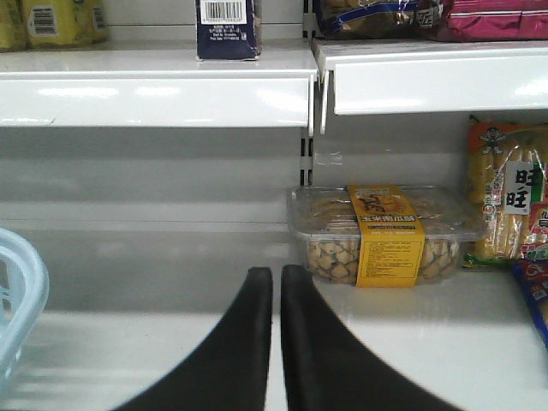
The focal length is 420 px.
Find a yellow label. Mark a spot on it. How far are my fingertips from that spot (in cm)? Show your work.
Where the fingertips would meet: pixel (275, 296), depth: about 12.0 cm
Yellow label: pixel (390, 235), depth: about 49.3 cm
Forward = object depth - fingertip depth = 49.3 - 12.0 = 37.3 cm
Right of the fingertips: about 13.3 cm
Down from the fingertips: about 2.3 cm
Distance = sqrt(forward^2 + right^2 + down^2) = sqrt(37.3^2 + 13.3^2 + 2.3^2) = 39.7 cm
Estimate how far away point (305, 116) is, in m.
0.252
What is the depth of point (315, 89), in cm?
25.8
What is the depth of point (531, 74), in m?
0.232
